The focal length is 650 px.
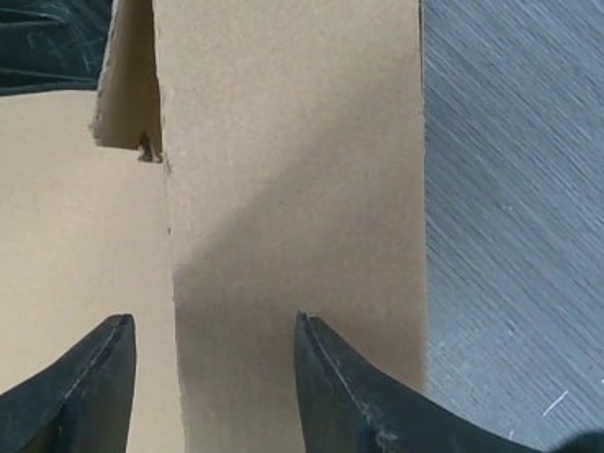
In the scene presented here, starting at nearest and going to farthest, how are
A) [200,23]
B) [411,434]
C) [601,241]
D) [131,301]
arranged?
1. [411,434]
2. [200,23]
3. [601,241]
4. [131,301]

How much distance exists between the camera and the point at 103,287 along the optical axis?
1.119ft

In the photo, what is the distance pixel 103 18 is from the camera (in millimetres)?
185

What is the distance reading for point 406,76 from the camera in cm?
14.4

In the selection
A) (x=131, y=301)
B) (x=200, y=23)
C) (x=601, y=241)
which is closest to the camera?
(x=200, y=23)

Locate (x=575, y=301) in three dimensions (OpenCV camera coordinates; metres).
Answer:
(0.127, 0.036, 0.318)

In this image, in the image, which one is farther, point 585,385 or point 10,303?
point 10,303

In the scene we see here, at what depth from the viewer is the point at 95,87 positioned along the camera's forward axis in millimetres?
201

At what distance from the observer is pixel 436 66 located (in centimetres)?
31.7

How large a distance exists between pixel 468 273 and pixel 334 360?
0.224m

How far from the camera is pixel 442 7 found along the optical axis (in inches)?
12.38

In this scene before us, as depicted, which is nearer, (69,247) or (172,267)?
(172,267)

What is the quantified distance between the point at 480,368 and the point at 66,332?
220mm

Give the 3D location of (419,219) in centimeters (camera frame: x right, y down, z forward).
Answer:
(2.6, -0.1, 14.7)

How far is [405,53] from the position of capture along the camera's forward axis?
0.143 metres

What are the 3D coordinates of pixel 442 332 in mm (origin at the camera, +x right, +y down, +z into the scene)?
(68, 53, 326)

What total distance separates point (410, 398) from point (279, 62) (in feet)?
0.266

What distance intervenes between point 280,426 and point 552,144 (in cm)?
21.9

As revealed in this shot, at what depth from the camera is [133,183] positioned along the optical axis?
0.334 metres

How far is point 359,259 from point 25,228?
258mm

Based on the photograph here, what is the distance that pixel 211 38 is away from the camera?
0.144 metres

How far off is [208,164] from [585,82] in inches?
8.93
